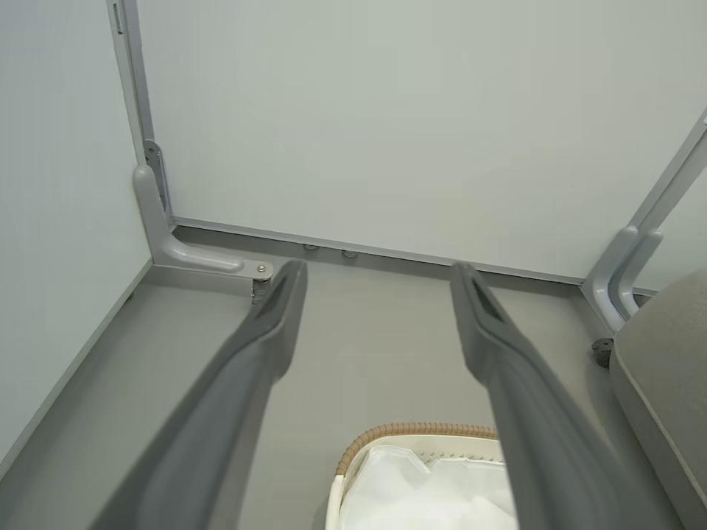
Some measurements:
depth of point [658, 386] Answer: about 514 mm
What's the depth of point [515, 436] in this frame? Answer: about 64 mm
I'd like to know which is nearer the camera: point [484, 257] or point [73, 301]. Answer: point [73, 301]
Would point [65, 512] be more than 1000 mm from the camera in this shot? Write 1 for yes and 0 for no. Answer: 0
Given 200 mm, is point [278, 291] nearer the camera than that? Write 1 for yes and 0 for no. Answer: 1
